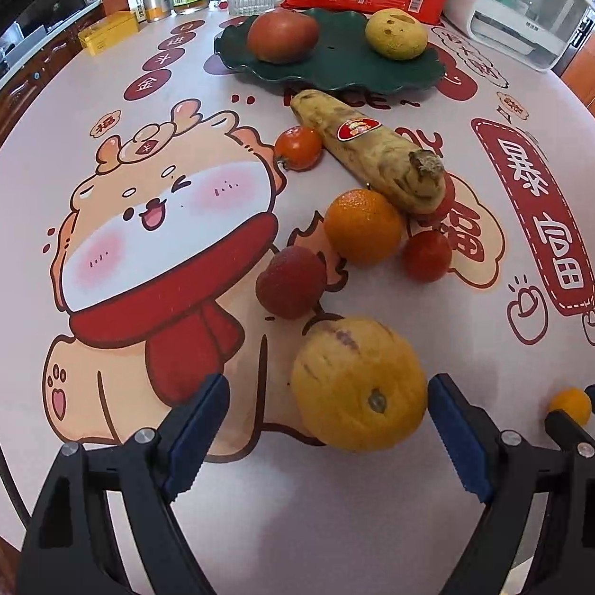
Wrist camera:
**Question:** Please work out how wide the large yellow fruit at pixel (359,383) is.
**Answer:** Measured across, the large yellow fruit at pixel (359,383) comes to 5 cm.

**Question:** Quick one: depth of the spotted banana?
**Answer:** The camera depth at the spotted banana is 13 cm.

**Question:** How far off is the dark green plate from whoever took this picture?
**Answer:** Along the camera's viewing axis, the dark green plate is 21 cm out.

